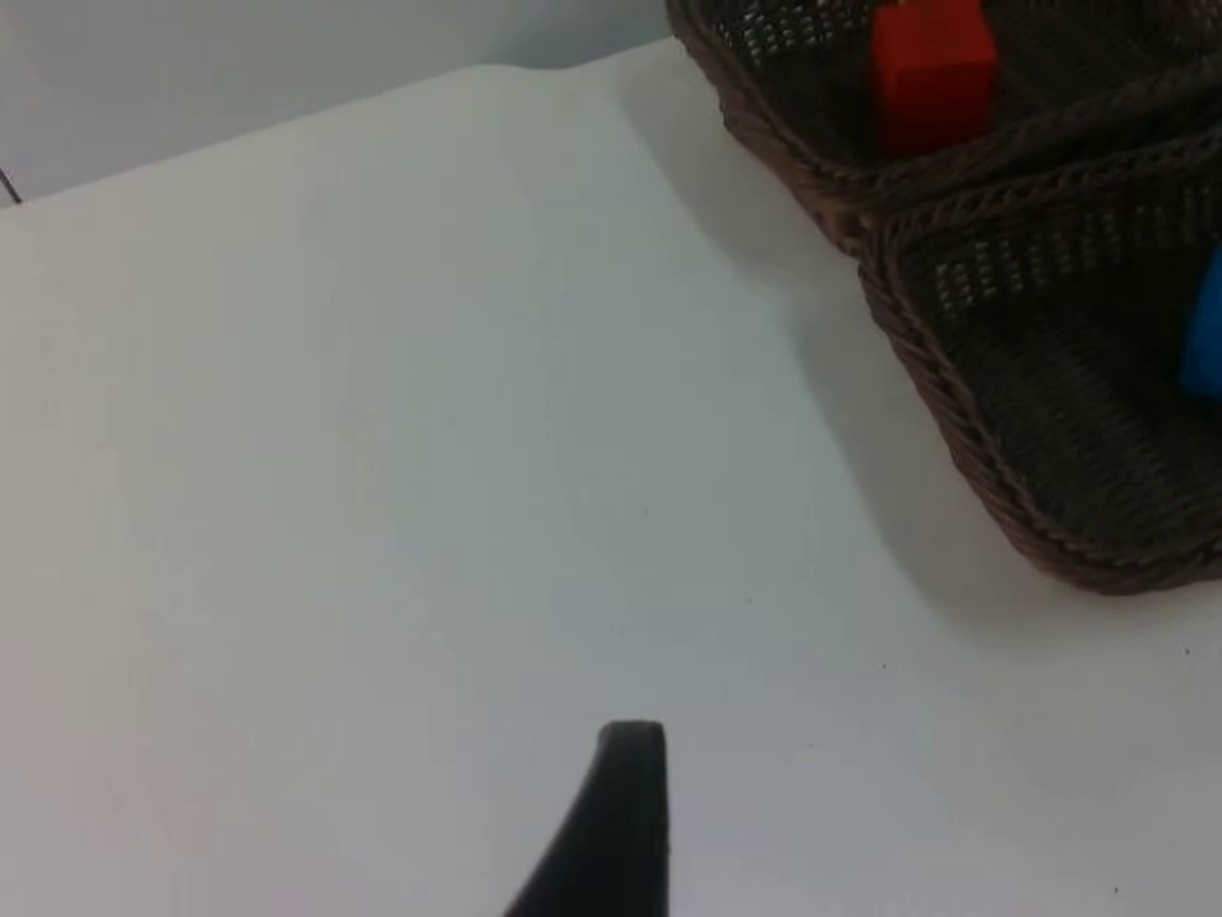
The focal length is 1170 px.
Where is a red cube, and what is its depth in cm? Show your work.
Pixel: (934, 73)
Endpoints: (873, 78), (995, 78)
Size in the image = 995 - 873 = 122 px
Physical size ≈ 5.5 cm
Depth = focal length × physical size / size in the image = 1170 × 5.5 / 122 = 52.7 cm
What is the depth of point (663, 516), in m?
0.495
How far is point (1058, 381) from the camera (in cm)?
49.8
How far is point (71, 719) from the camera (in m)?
0.464
